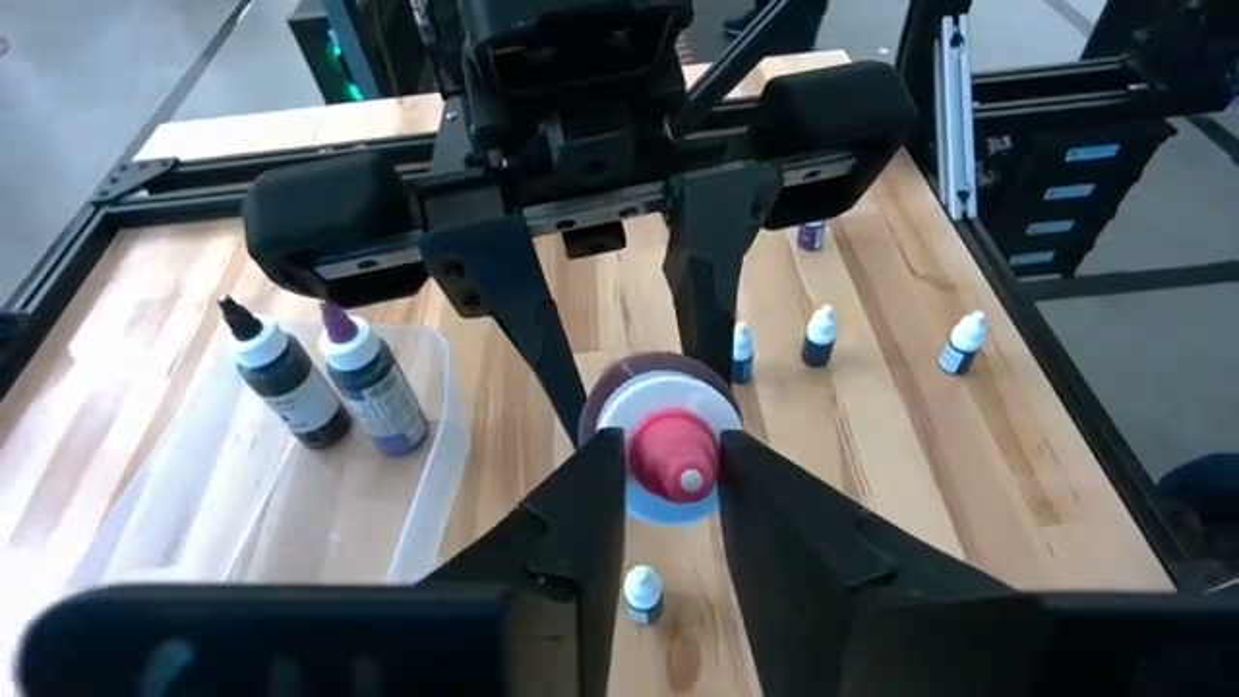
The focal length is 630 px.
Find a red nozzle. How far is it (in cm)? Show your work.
Position in the image: (672, 452)
Opposite edges: (674, 409), (674, 502)
Span in the image = 502 - 409 = 93 px
Actual span: about 1.6 cm
Depth = focal length * actual span / span in the image = 630 * 1.6 / 93 = 10.8 cm
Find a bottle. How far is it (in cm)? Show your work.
Position in the image: (281, 376)
Opposite edges: (256, 391), (304, 348)
Span in the image = sqrt((304 - 256)^2 + (391 - 348)^2) = 64 px
Actual span: about 3.4 cm
Depth = focal length * actual span / span in the image = 630 * 3.4 / 64 = 33.5 cm
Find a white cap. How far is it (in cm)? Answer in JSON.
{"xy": [643, 583], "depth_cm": 30.2}
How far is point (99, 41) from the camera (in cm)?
300.0
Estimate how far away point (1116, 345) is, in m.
1.491
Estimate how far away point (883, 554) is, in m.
0.065
